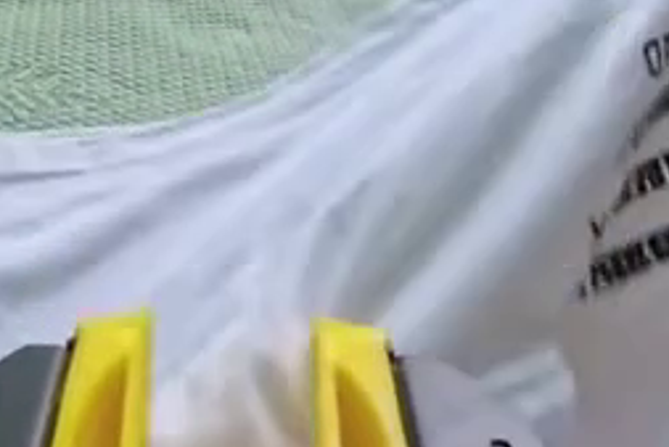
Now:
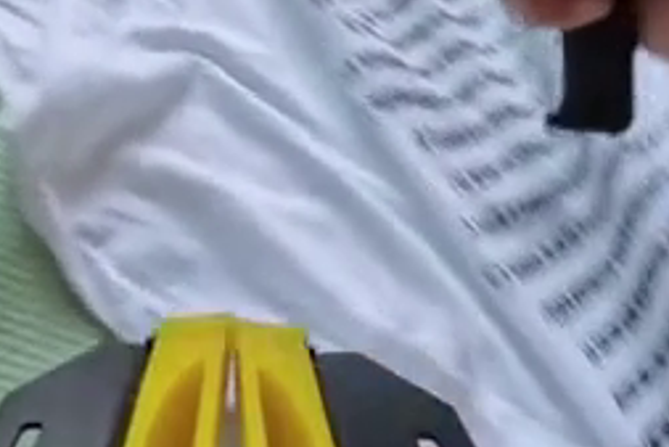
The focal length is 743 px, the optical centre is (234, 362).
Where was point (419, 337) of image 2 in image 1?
out of view
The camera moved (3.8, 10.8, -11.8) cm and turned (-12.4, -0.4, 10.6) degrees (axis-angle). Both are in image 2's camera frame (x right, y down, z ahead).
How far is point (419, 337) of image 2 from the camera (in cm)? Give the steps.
Match in image 1: out of view, so can't triangulate
Depth ≈ 38.5 cm
